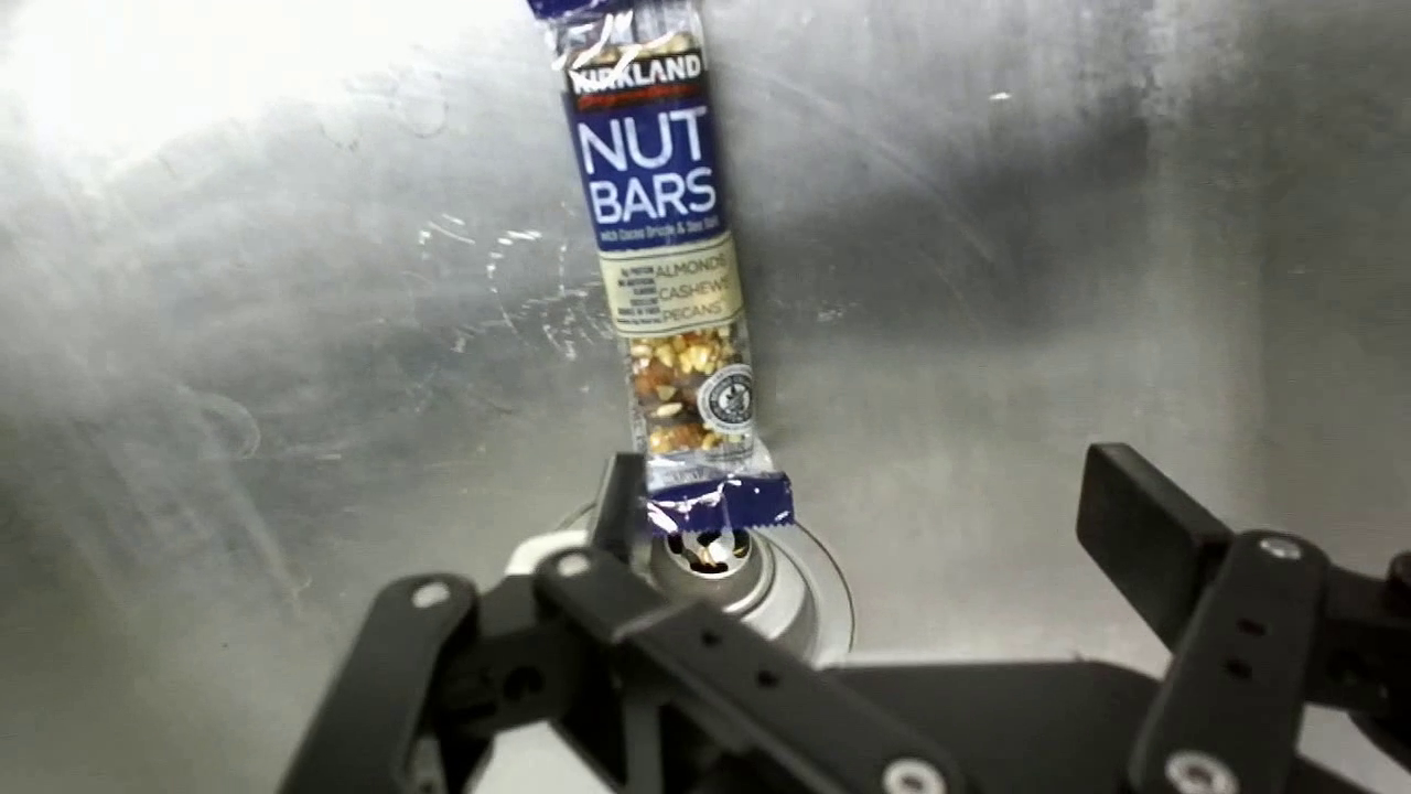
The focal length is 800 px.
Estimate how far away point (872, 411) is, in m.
0.24
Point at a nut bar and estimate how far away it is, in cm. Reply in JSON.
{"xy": [663, 254], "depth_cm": 20.6}
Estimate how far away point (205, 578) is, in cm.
28.0
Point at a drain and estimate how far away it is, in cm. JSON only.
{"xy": [787, 596], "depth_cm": 29.3}
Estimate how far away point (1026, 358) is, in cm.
22.8
